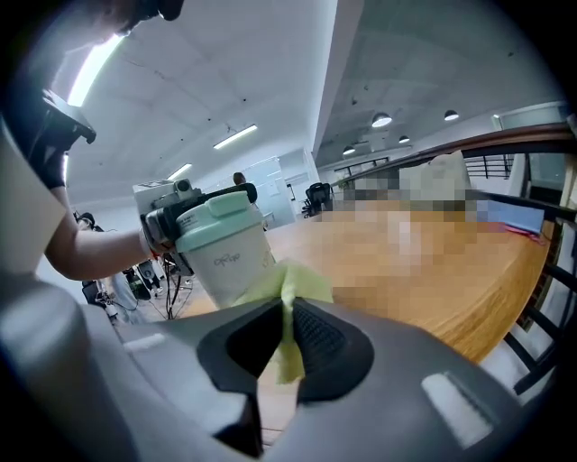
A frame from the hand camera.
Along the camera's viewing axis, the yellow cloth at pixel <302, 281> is 12 cm out.
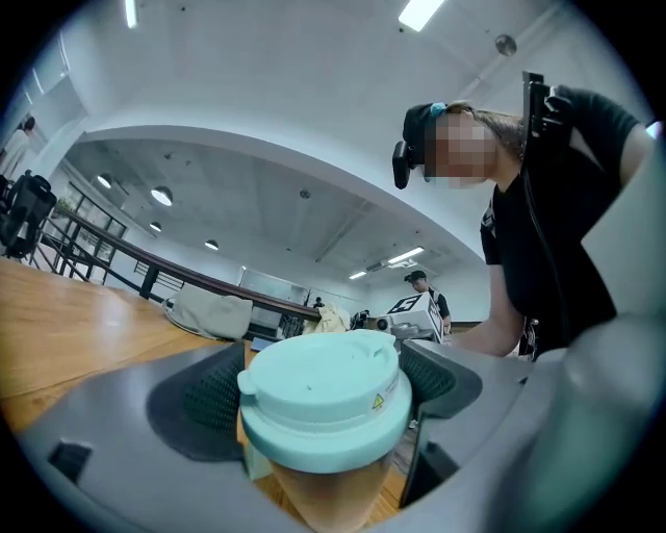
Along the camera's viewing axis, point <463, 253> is 187 cm out.
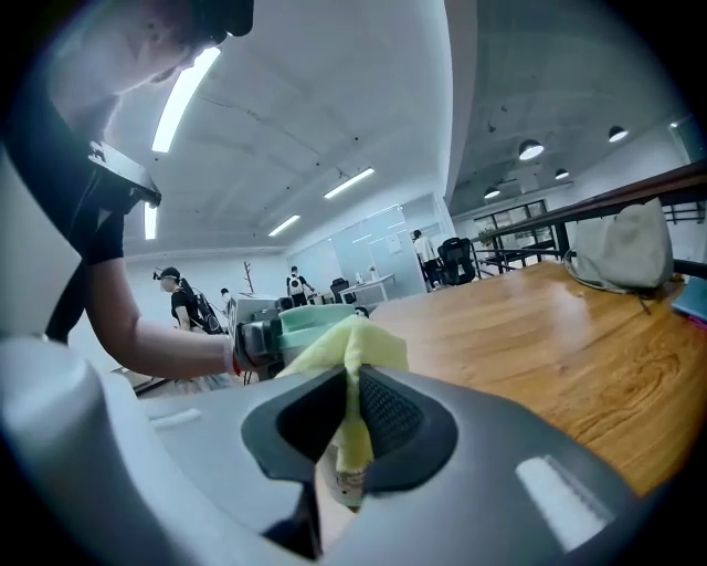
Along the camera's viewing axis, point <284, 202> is 442 cm out.
